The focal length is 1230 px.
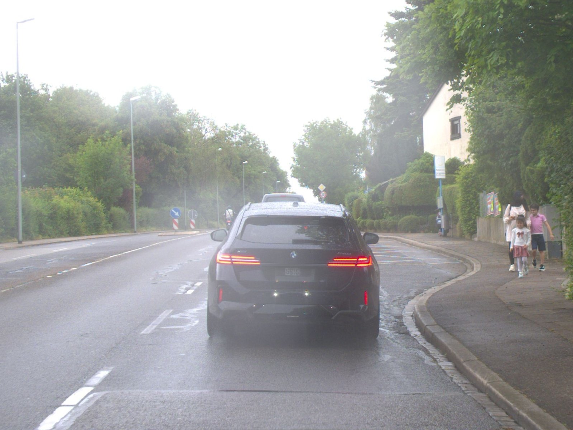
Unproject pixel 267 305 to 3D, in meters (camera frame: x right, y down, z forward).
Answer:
(-0.19, 0.89, 12.29)

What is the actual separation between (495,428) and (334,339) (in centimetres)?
396

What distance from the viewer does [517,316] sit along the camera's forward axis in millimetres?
14926

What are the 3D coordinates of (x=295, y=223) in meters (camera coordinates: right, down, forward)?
(0.10, 0.08, 12.58)

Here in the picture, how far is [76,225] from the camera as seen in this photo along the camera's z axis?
238 ft

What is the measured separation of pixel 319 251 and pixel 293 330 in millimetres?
845

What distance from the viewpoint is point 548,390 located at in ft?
31.4

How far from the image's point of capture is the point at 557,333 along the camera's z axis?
513 inches

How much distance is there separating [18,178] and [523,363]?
5324 cm

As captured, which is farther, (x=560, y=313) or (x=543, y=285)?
(x=543, y=285)

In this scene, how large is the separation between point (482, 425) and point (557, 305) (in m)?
7.70

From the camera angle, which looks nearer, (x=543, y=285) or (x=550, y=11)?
(x=550, y=11)

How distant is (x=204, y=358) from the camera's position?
12.2 meters

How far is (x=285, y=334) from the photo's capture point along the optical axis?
1229 centimetres

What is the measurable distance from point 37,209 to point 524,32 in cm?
4851

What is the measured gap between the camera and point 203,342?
12289 millimetres

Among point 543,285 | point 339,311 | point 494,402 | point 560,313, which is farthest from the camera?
point 543,285

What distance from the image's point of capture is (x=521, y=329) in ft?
44.7

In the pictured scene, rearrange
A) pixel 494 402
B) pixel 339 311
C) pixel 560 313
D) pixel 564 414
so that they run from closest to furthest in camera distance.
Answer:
1. pixel 564 414
2. pixel 494 402
3. pixel 339 311
4. pixel 560 313

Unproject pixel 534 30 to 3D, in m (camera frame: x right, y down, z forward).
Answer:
(2.96, -2.18, 14.60)

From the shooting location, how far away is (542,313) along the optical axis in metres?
15.3

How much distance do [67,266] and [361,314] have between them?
58.9ft
